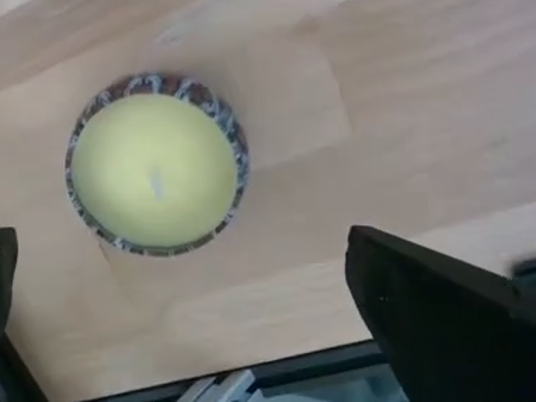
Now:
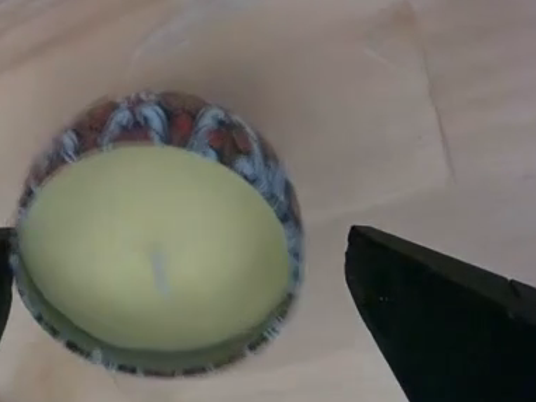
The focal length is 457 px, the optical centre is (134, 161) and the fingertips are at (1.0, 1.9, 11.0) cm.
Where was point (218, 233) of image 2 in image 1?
[194, 150]
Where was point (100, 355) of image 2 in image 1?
[119, 241]
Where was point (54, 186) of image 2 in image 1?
[95, 120]
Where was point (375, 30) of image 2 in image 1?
[294, 35]
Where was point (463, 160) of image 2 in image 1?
[360, 119]
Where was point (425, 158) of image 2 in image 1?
[334, 119]
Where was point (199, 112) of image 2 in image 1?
[183, 80]
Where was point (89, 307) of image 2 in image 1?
[112, 211]
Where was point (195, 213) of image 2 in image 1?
[181, 137]
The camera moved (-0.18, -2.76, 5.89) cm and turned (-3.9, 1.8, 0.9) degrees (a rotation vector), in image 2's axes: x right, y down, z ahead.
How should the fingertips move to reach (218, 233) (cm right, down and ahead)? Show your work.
In image 1: (194, 150)
Lens distortion: small
Without the rotation = (194, 150) rotated by (3.9, -1.8, -0.9) degrees = (179, 118)
Parallax in y = 118 - 233 = -115 px
Pixels from centre = 118 - 161 = -43 px
Depth = (focal length * move down - pixels from centre * move ahead) / parallax = (457 * (-2.76) - (-43) * 5.89) / (-115) = (-1261.32 - (-253.27)) / (-115) = -1008.05 / (-115) = 8.8 cm
Right of the camera = (x - centre x) * depth / focal length = (218 - 134) * 8.8 / 457 = 1.6 cm
Down from the camera = (y - centre y) * depth / focal length = (233 - 161) * 8.8 / 457 = 1.4 cm
Offset = (right, down, depth) - fingertips = (1.6, 1.4, 8.8) - (1.0, 1.9, 11.0) = (0.6, -0.5, -2.2) cm
Would the fingertips close on that exact spot? maybe
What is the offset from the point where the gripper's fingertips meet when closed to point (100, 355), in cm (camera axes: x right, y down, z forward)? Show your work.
In image 1: (119, 241)
Lens distortion: small
Without the rotation = (119, 241) rotated by (3.9, -1.8, -0.9) degrees = (106, 210)
Parallax in y = 210 - 355 = -145 px
Pixels from centre = 210 - 161 = 49 px
Depth = (focal length * move down - pixels from centre * move ahead) / parallax = (457 * (-2.76) - 49 * 5.89) / (-145) = (-1261.32 - 288.61) / (-145) = -1549.93 / (-145) = 10.7 cm
Right of the camera = (x - centre x) * depth / focal length = (100 - 134) * 10.7 / 457 = -0.8 cm
Down from the camera = (y - centre y) * depth / focal length = (355 - 161) * 10.7 / 457 = 4.5 cm
Offset = (right, down, depth) - fingertips = (-0.8, 4.5, 10.7) - (1.0, 1.9, 11.0) = (-1.8, 2.6, -0.3) cm
Would the fingertips close on that exact spot? no
